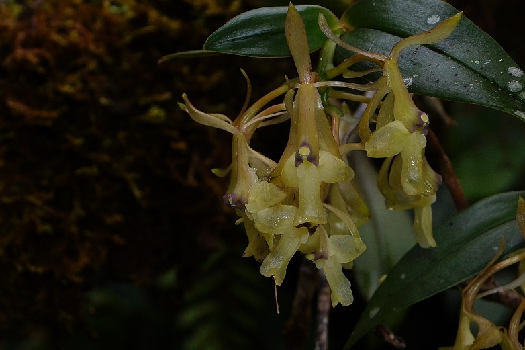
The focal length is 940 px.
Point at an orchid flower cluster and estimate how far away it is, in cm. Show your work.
Pixel: (322, 150)
Edge pixels: (274, 280), (457, 15)
Size in the image = sqrt((457 - 274)^2 + (280 - 15)^2) = 322 px
Real size ≈ 8.1 cm
Depth = focal length * real size / size in the image = 940 * 8.1 / 322 = 23.6 cm
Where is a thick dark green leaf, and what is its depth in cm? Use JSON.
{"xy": [450, 60], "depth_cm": 25.5}
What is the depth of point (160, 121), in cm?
35.0
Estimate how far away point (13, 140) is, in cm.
34.5
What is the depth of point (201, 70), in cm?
35.8
